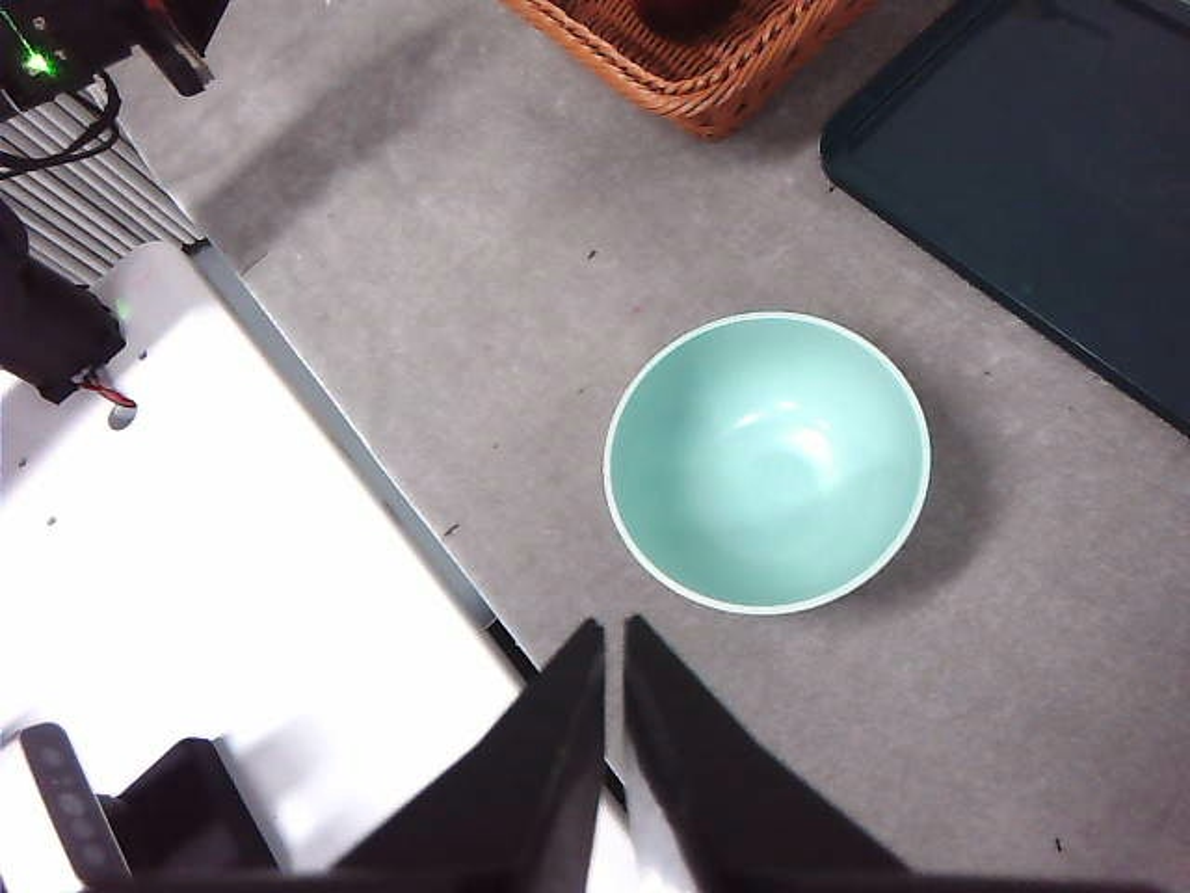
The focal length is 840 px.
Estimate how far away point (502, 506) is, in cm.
39.8
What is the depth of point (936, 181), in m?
0.391
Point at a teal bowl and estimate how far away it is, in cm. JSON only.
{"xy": [766, 456], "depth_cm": 36.8}
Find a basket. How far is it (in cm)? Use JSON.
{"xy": [709, 84], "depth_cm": 37.1}
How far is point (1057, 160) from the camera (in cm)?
37.7
